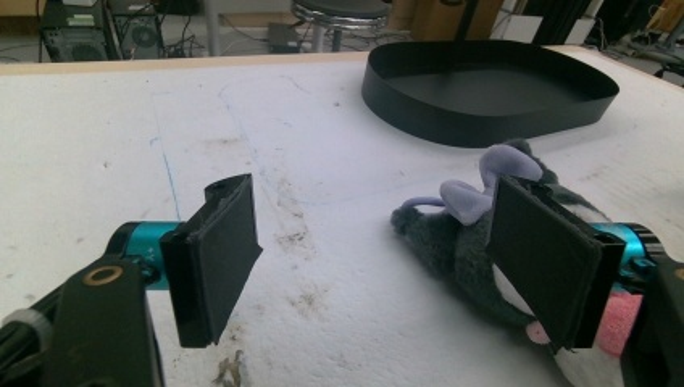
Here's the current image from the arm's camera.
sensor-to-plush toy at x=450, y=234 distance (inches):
6.8
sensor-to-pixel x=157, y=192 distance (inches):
7.8
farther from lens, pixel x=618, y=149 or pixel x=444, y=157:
pixel x=618, y=149
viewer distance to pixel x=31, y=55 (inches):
60.4
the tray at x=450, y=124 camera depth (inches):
10.7
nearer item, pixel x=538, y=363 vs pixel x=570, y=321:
pixel x=570, y=321
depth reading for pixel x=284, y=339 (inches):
5.7
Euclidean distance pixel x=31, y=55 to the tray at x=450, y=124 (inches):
79.0
